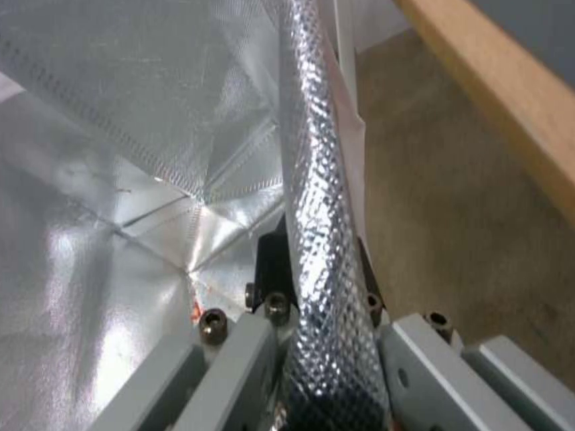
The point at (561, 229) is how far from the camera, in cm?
Approx. 87.2 cm

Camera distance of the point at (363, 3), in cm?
Approx. 146.4 cm

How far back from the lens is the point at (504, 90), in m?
Approx. 0.214 m

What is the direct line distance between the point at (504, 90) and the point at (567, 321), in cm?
Approx. 79.3 cm

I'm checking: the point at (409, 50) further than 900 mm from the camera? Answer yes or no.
Yes

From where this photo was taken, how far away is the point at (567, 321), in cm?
Approx. 77.1 cm

